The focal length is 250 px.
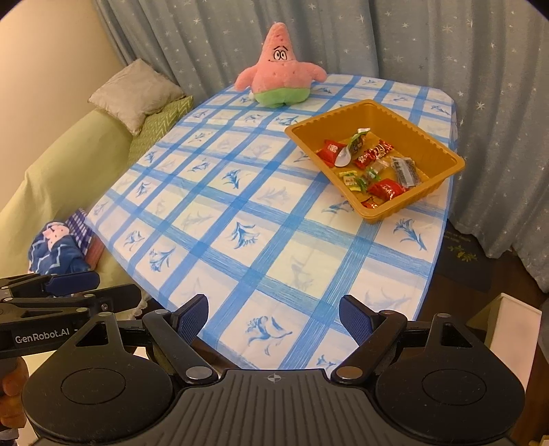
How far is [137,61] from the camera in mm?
1152

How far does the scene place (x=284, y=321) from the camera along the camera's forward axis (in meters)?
0.314

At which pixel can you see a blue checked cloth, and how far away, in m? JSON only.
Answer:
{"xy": [247, 213], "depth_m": 0.446}

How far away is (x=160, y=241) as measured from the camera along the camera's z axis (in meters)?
0.457

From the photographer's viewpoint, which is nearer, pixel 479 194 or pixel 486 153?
pixel 486 153

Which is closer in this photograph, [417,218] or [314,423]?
[314,423]

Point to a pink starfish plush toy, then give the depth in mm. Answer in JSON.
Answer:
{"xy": [280, 72], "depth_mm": 560}

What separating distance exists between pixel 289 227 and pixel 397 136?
0.281 meters

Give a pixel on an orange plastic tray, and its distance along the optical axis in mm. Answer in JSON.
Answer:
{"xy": [443, 151], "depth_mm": 338}

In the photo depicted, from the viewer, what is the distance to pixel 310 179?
461mm

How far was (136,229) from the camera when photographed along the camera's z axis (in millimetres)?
502

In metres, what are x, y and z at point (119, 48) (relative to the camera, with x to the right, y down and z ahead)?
(-1.009, -1.242, 1.114)

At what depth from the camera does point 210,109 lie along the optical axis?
0.768 m

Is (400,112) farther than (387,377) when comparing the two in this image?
Yes

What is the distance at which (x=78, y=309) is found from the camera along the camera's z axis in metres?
0.117

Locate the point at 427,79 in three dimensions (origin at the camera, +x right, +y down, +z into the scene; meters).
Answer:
(0.513, -0.529, 0.625)

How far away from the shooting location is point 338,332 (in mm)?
288

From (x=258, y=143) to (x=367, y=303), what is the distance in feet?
1.423

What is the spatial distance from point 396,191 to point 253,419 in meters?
0.379

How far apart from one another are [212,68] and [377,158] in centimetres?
105.1
